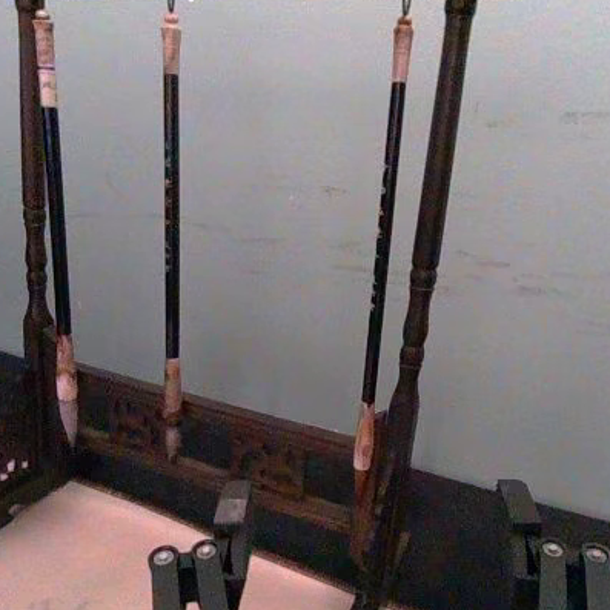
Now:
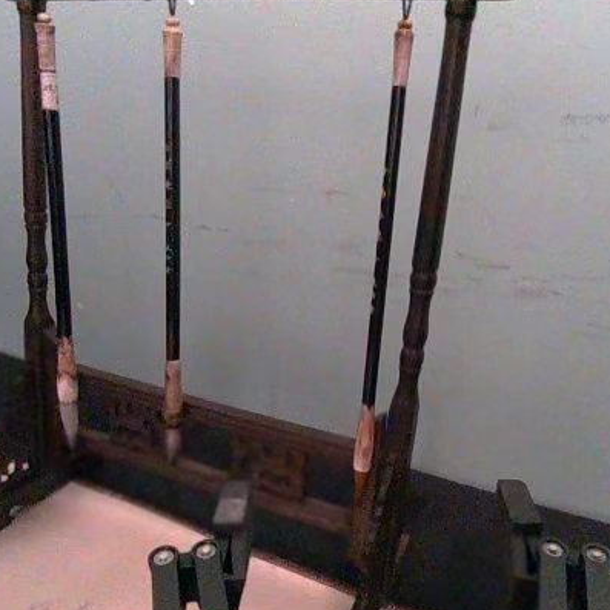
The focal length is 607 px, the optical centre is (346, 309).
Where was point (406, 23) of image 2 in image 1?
[405, 20]
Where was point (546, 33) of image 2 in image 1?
[546, 29]
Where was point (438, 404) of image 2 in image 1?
[438, 403]
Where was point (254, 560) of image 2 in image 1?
[254, 559]
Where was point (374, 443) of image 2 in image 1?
[374, 441]
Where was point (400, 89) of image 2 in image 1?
[399, 85]
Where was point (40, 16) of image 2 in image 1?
[39, 13]
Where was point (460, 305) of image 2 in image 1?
[460, 302]
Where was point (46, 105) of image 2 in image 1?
[45, 102]
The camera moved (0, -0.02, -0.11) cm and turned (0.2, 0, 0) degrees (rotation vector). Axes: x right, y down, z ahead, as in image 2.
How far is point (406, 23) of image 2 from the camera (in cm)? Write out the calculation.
In image 1: (405, 20)
Lens distortion: small
With the camera's turn undone = (405, 20) rotated by (-0.2, 0, 0) degrees = (405, 23)
Parallax in x = 405 - 406 = -1 px, too small to triangulate
Depth ≈ 25.9 cm
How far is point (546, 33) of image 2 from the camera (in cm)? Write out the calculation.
In image 1: (546, 29)
Lens distortion: small
With the camera's turn undone = (546, 29) rotated by (-0.2, 0, 0) degrees = (546, 32)
Parallax in y = 32 - 33 = -1 px, too small to triangulate
Depth ≈ 38.7 cm
